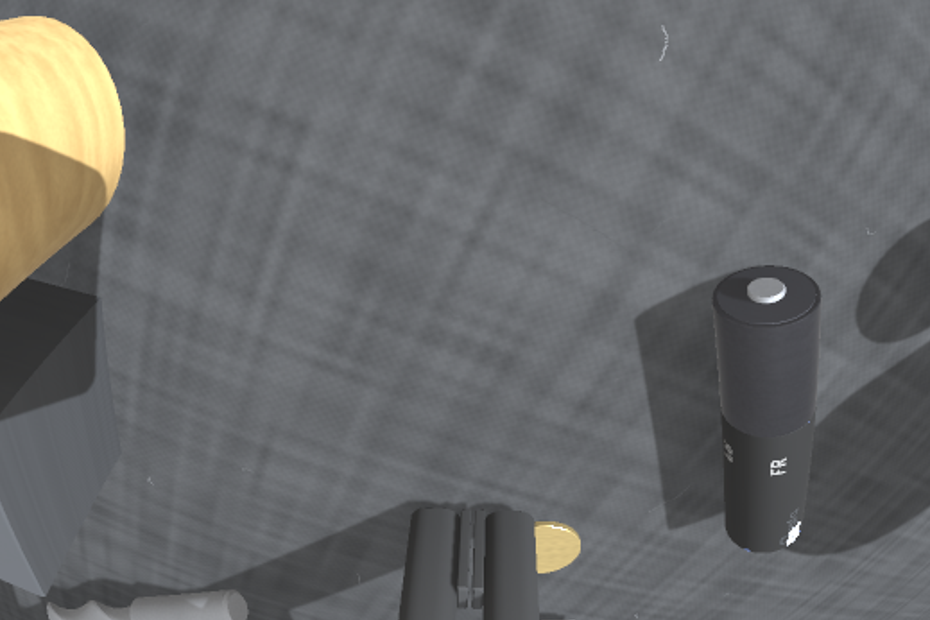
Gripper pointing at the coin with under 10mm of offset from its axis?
no

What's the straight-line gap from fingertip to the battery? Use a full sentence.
From the end effector fingertips to the battery it is 75mm.

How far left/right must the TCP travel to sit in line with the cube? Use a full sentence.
I need to move sideways to line up with the cube, and the move is 80mm to the left.

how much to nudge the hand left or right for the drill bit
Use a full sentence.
The sideways correction needed to align the end effector with the drill bit is 105mm to the left.

